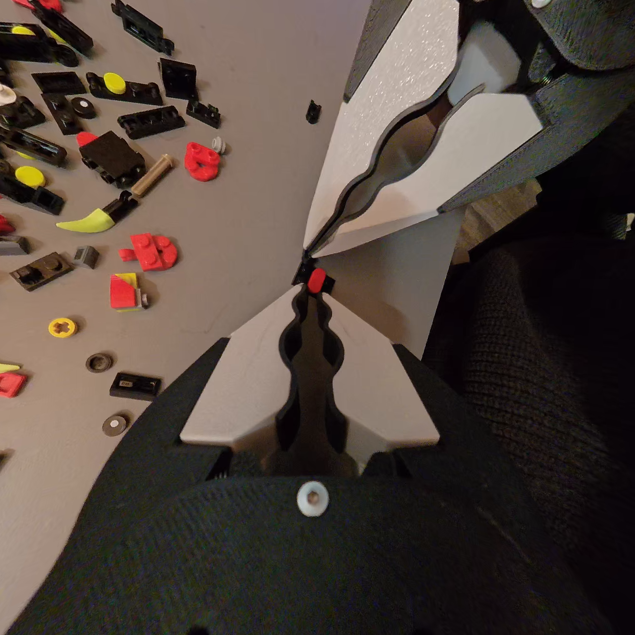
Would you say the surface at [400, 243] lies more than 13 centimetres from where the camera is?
Yep.

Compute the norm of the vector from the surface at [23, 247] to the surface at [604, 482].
~26.3 centimetres

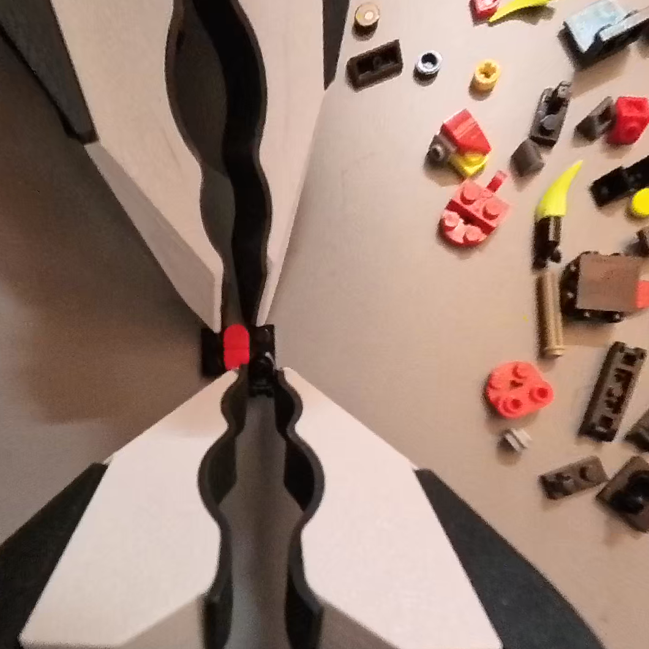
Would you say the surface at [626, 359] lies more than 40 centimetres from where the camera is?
Nope.

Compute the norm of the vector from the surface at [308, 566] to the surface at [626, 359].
~13.0 centimetres

